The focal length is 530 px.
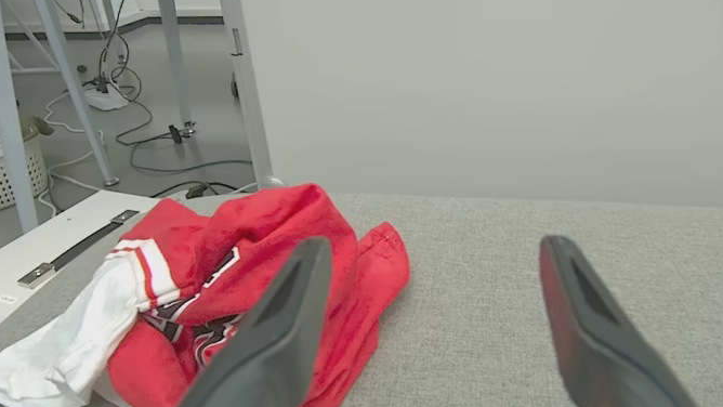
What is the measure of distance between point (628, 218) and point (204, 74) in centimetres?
205.0

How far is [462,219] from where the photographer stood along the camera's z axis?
1.410 ft

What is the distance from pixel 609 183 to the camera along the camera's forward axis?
2.133ft

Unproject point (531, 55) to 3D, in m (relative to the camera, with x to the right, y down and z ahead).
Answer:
(0.199, -0.172, 0.602)

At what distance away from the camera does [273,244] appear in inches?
10.30

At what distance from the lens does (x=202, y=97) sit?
197.1 cm

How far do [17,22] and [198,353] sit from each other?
2901 mm

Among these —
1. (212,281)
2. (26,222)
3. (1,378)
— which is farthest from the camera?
(26,222)

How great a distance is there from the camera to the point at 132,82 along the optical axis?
2.13m

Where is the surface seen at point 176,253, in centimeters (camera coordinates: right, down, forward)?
(-9.7, 2.7, 29.0)

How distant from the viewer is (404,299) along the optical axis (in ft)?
1.11

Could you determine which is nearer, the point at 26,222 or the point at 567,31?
the point at 567,31

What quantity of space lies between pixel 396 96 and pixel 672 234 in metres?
0.39

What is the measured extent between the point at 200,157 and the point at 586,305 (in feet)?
4.99

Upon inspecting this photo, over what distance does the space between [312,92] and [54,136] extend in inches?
52.03

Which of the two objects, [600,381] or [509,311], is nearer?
[600,381]

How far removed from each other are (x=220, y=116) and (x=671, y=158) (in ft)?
4.86

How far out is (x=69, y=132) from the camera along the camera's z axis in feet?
5.68

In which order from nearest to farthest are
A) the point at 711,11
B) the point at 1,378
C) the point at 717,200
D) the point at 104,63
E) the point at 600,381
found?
the point at 600,381 < the point at 1,378 < the point at 711,11 < the point at 717,200 < the point at 104,63

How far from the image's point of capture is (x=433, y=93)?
66.1cm

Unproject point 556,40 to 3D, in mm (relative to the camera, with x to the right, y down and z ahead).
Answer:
(222, -185, 585)

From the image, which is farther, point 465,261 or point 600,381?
point 465,261

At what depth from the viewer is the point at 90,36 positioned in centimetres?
252.8
